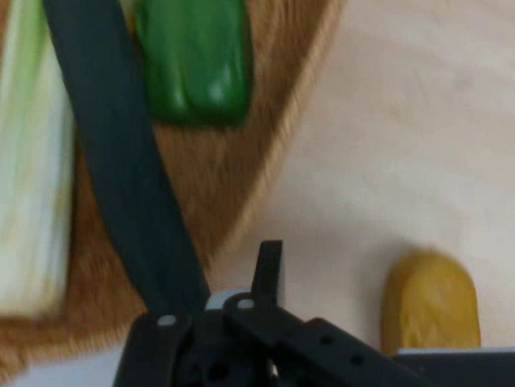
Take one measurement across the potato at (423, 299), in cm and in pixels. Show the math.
True size ≈ 5.9 cm
Edges: (381, 303), (476, 295)
Size in the image = √((476 − 381)² + (303 − 295)²) = 95 px
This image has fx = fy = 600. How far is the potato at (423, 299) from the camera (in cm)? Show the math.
Distance = focal length × true size / size in the image = 600 × 5.9 / 95 = 37.3 cm
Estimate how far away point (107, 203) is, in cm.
29.3
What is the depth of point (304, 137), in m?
0.42
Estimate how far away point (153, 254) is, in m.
0.29
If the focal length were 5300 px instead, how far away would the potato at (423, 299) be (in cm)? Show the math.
Distance = focal length × true size / size in the image = 5300 × 5.9 / 95 = 329.2 cm
